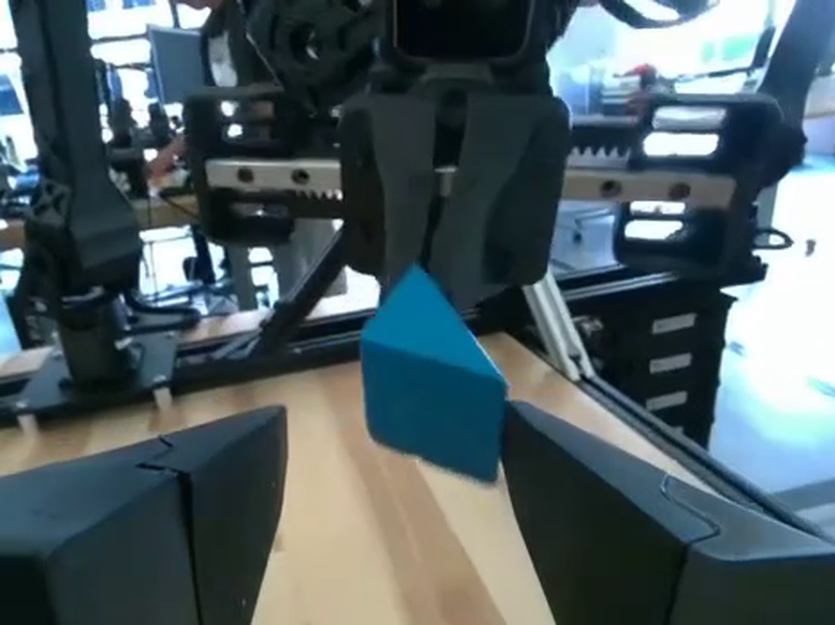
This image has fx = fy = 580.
Q1. Let's figure out how wide the blue block is. Use cm. No need to be exact. Number only.
A1. 3

Q2. Tell me the distance between the camera and the blue block. Use cm. No need to be exact. Number only.
A2. 11

